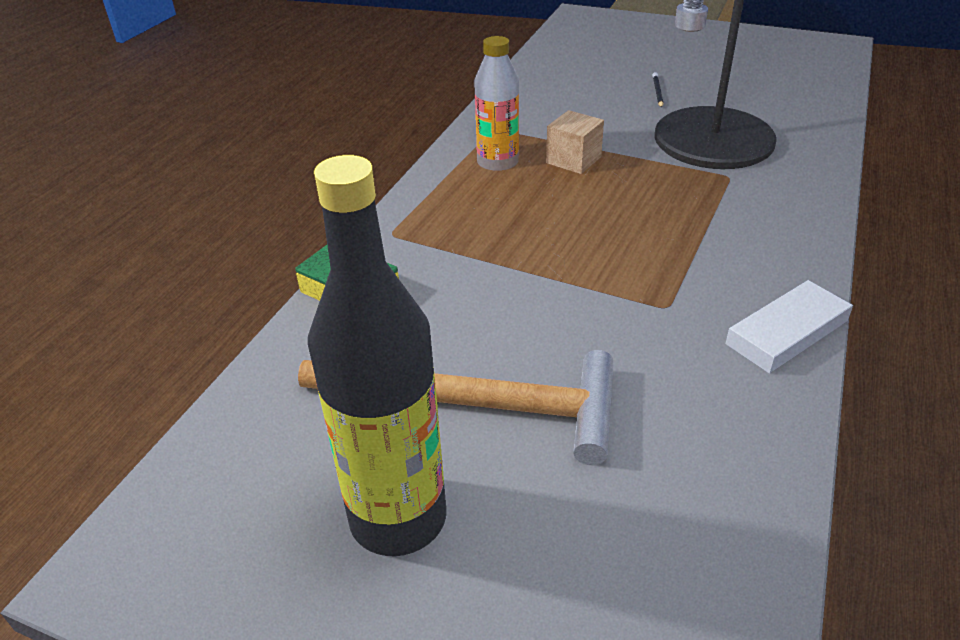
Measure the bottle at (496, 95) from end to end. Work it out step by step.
Real size ≈ 16.1 cm
Endpoints: (496, 36), (496, 170)
Size in the image = 170 − 36 = 134 px
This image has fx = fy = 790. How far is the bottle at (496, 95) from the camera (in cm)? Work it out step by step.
Depth = focal length × real size / size in the image = 790 × 16.1 / 134 = 94.9 cm
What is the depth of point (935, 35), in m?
3.182
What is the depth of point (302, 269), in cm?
80.1
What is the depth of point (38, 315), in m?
2.064
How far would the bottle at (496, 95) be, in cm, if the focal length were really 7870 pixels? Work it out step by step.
Depth = focal length × real size / size in the image = 7870 × 16.1 / 134 = 945.6 cm
